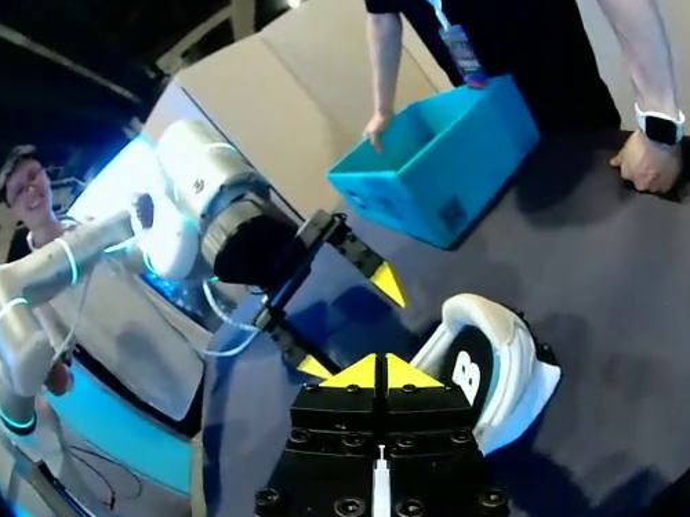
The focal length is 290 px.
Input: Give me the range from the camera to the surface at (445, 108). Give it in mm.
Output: 567
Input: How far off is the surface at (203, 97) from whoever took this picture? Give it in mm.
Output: 1438
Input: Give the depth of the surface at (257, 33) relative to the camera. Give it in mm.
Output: 1542
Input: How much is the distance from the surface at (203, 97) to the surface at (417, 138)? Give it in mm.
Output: 1459
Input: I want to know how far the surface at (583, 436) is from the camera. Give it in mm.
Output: 133
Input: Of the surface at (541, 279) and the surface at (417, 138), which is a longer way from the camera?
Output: surface at (417, 138)
